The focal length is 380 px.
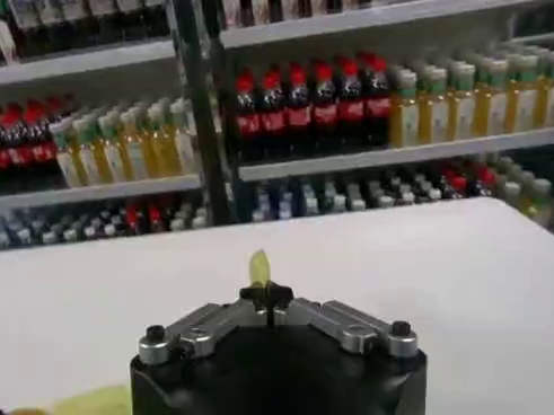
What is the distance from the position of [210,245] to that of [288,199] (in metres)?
0.689

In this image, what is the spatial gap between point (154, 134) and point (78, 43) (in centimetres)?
31.6

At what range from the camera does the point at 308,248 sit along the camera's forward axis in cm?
50.4

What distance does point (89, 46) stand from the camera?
100.5 centimetres

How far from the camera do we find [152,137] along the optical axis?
1.061 metres

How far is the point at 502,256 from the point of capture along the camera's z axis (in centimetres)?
44.4

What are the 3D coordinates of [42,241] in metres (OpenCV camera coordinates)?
(-0.767, 0.112, 1.172)

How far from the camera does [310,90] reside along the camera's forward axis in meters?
1.037

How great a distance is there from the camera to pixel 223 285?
44.7 centimetres

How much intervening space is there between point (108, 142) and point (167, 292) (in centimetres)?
76.9

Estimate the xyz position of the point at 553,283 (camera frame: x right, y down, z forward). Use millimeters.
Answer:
(282, 78, 392)

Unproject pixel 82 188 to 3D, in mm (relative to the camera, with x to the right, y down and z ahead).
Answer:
(-578, -55, 1079)

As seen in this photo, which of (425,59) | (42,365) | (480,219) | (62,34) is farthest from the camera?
(425,59)

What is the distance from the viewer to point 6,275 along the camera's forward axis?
20.49 inches

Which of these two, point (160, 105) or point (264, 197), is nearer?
point (160, 105)

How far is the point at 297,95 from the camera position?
3.347 feet

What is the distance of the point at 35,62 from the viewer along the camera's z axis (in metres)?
0.971

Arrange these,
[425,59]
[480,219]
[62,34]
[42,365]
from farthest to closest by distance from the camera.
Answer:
[425,59]
[62,34]
[480,219]
[42,365]

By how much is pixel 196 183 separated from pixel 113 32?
465mm

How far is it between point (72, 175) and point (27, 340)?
813 mm

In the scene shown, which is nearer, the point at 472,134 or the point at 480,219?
the point at 480,219

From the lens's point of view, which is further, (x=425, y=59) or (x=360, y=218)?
(x=425, y=59)

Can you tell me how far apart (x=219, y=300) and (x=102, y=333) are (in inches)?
5.10
